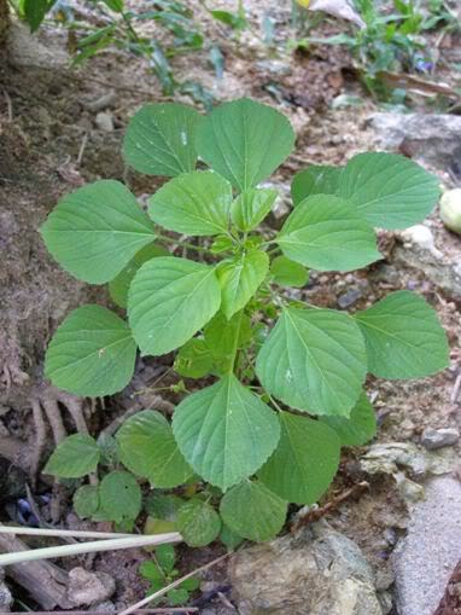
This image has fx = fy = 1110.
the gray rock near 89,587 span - 40 mm
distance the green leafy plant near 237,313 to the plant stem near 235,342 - 23 mm
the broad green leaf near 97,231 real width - 71 mm
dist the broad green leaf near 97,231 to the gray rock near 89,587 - 308 mm
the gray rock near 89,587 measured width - 28 mm
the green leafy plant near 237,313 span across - 344 mm
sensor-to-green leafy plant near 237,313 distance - 853 mm
